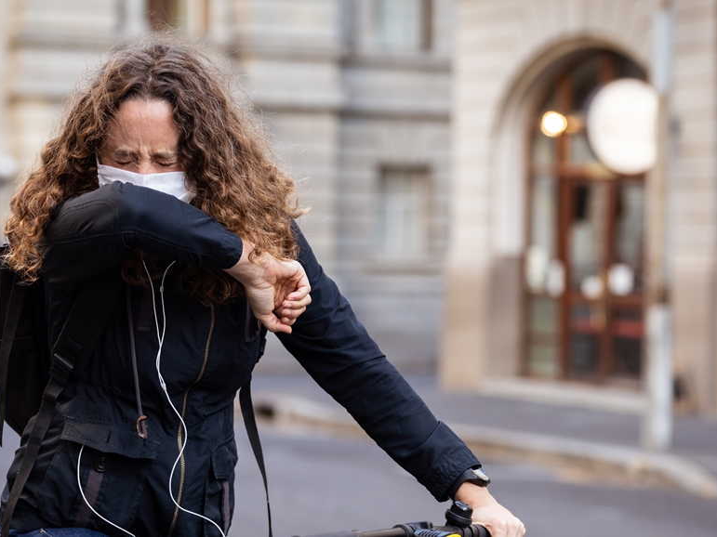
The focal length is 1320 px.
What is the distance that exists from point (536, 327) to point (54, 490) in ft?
45.7

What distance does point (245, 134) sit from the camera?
2.56m

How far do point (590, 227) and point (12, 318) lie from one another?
1304cm

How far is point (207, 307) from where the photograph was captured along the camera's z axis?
8.05ft

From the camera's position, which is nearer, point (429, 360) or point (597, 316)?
point (597, 316)

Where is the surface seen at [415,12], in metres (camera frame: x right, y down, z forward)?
(1.15, -5.22, 26.79)

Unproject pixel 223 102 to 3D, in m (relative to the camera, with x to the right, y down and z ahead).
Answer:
(-0.26, -0.32, 2.50)

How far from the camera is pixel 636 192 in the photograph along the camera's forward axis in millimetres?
14512

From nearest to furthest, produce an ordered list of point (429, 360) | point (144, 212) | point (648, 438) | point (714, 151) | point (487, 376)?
point (144, 212) < point (648, 438) < point (714, 151) < point (487, 376) < point (429, 360)

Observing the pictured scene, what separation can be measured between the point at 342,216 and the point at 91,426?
23.9 m

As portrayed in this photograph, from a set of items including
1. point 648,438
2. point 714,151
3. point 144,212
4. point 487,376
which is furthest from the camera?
point 487,376

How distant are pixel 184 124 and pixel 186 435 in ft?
1.87

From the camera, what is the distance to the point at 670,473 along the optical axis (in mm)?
10037

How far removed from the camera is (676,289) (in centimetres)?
1381

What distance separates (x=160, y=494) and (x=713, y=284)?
11.7 metres

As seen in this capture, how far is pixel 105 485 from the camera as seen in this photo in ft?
7.63

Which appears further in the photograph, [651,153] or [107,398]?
[651,153]

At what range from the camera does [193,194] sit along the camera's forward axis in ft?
8.05

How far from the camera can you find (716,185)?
1334 centimetres

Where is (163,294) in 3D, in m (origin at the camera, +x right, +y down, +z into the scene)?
(-0.36, 0.05, 2.42)

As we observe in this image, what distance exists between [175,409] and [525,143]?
1392cm

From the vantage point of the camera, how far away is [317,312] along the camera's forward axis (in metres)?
2.55
